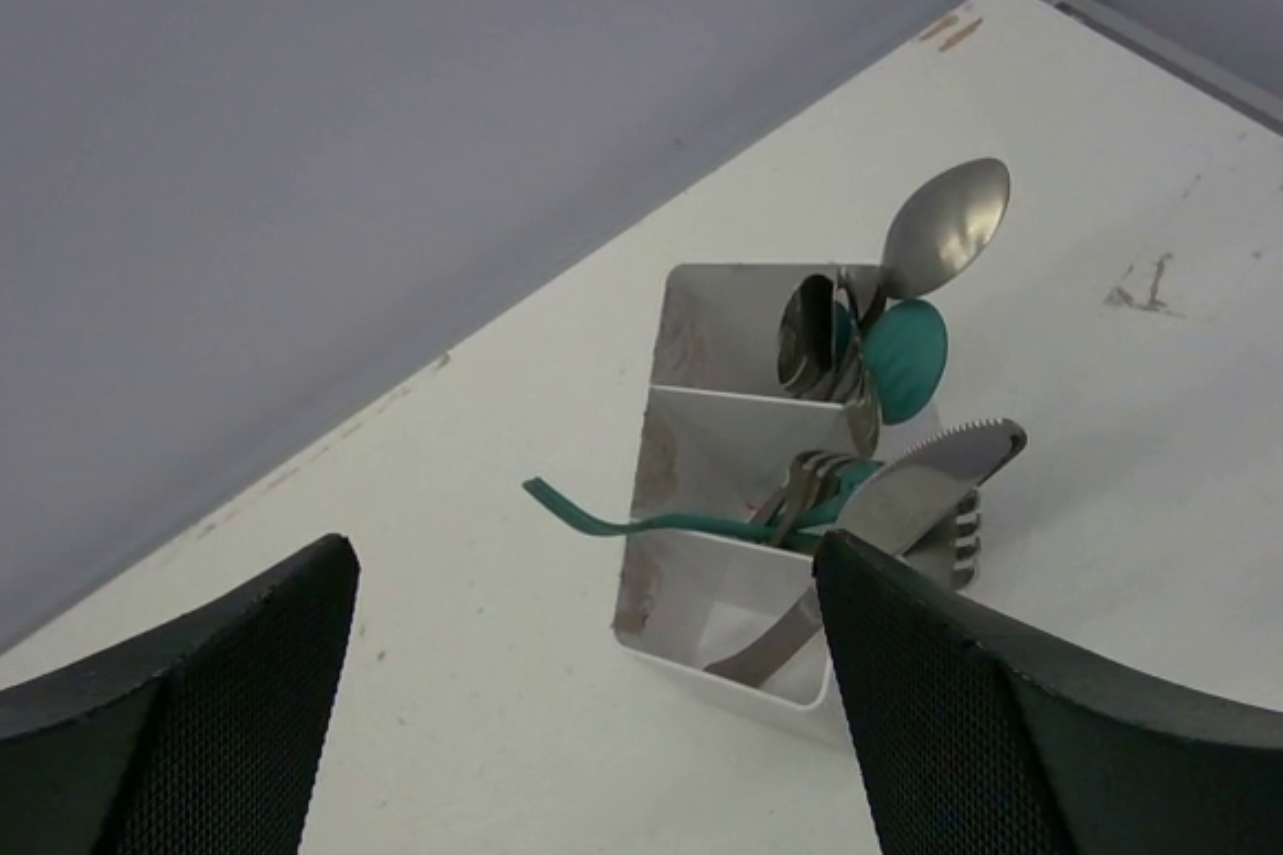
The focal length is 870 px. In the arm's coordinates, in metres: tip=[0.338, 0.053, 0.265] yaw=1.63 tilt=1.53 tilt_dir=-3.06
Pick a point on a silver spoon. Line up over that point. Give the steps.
Silver spoon: at (946, 221)
Going straight down, the gripper lands at: (935, 835)
Offset right in the image ≈ 0.073 m
Offset up in the image ≈ 0.139 m
Image right, in the arm's axes = (cos(yaw), sin(yaw)) = (cos(1.63), sin(1.63)) = (-0.059, 0.998)
Image up, in the arm's axes = (-sin(yaw), cos(yaw)) = (-0.998, -0.059)
Move = offset right · image right + offset up · image up = 0.073 · (-0.059, 0.998) + 0.139 · (-0.998, -0.059) = (-0.143, 0.065) m
Goal = tip + move = (0.338, 0.053) + (-0.143, 0.065) = (0.195, 0.118) m
Distance to move = √((-0.143)² + 0.065²) = 0.157 m
Lined up before moving (within 0.02 m)? 0.157 ≥ 0.02, so no
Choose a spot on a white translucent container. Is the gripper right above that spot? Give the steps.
White translucent container: at (721, 433)
Going straight down, the gripper lands at: (935, 835)
Offset right in the image ≈ -0.033 m
Offset up in the image ≈ 0.141 m
Image right, in the arm's axes = (cos(yaw), sin(yaw)) = (cos(1.63), sin(1.63)) = (-0.059, 0.998)
Image up, in the arm's axes = (-sin(yaw), cos(yaw)) = (-0.998, -0.059)
Move = offset right · image right + offset up · image up = -0.033 · (-0.059, 0.998) + 0.141 · (-0.998, -0.059) = (-0.139, -0.041) m
Goal = tip + move = (0.338, 0.053) + (-0.139, -0.041) = (0.199, 0.012) m
Distance to move = √((-0.139)² + (-0.041)²) = 0.145 m
Lined up (within 0.02 m)? 0.145 ≥ 0.02, so no
